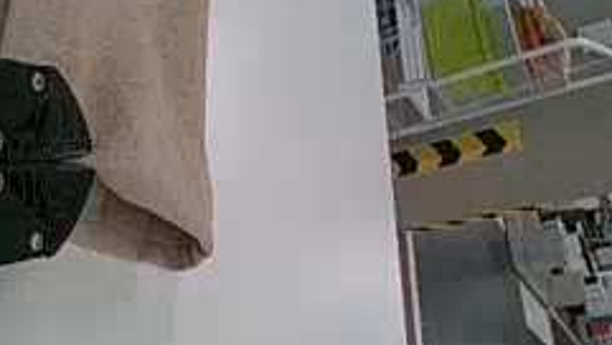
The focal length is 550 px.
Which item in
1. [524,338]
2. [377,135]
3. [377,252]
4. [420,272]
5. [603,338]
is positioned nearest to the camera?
[377,252]

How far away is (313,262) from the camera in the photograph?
0.462 m

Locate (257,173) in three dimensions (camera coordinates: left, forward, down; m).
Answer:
(0.037, 0.419, 0.001)

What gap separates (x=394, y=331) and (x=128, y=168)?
0.381 metres

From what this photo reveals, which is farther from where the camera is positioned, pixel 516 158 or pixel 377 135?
pixel 516 158

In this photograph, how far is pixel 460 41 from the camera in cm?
175.9

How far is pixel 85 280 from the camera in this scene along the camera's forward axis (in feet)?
0.853

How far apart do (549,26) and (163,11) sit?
155.5cm

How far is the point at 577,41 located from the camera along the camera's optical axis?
5.116 ft

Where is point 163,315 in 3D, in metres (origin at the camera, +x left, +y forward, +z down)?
(0.078, 0.300, 0.078)

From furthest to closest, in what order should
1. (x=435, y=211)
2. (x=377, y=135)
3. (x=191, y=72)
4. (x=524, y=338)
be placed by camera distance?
1. (x=524, y=338)
2. (x=435, y=211)
3. (x=377, y=135)
4. (x=191, y=72)

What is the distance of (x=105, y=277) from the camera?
0.271 m

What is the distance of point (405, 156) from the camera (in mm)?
2485

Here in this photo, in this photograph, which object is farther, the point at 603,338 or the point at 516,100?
the point at 603,338

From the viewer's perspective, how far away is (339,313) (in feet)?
1.570

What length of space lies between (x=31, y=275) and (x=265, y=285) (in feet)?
0.605

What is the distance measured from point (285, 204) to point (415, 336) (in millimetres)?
2802

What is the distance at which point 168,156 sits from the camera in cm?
30.2

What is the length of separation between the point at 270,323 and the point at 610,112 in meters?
2.135

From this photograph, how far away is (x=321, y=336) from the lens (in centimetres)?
44.3

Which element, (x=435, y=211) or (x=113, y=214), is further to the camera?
(x=435, y=211)

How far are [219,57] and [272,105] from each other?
72 millimetres

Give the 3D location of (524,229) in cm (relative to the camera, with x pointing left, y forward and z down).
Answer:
(-266.5, 691.2, 69.7)
